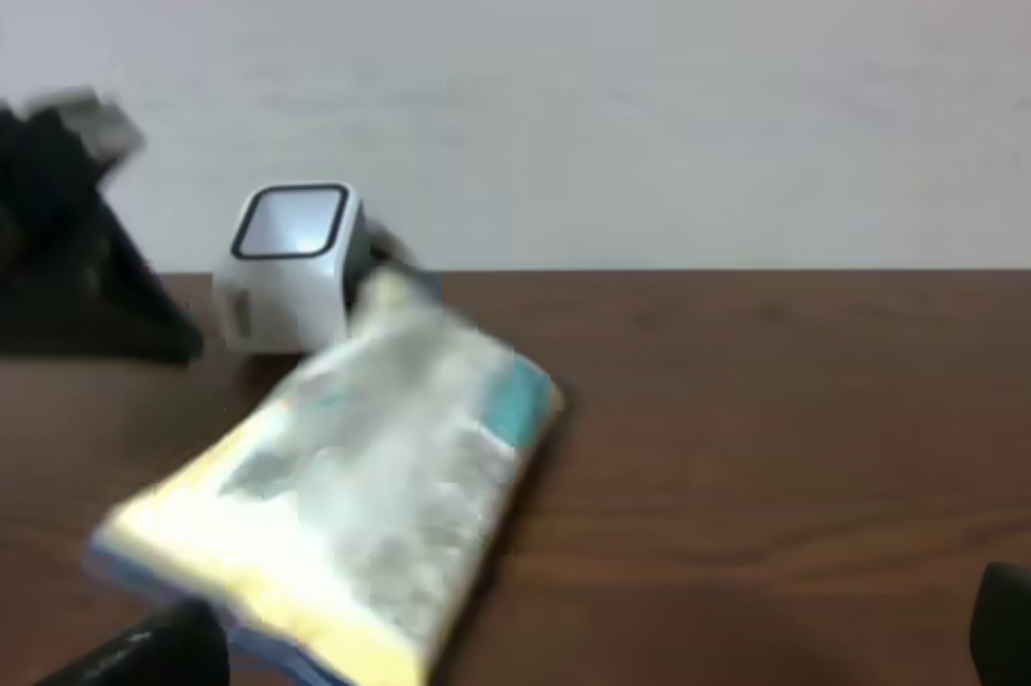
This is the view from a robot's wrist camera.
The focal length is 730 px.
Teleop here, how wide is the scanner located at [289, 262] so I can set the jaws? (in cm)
The scanner located at [289, 262] is approximately 10.2 cm in width.
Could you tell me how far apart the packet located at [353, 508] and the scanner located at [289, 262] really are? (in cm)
In the real scene, the packet located at [353, 508] and the scanner located at [289, 262] are separated by 27.3 cm, point to point.
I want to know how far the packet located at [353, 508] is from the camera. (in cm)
The packet located at [353, 508] sits 26.6 cm from the camera.
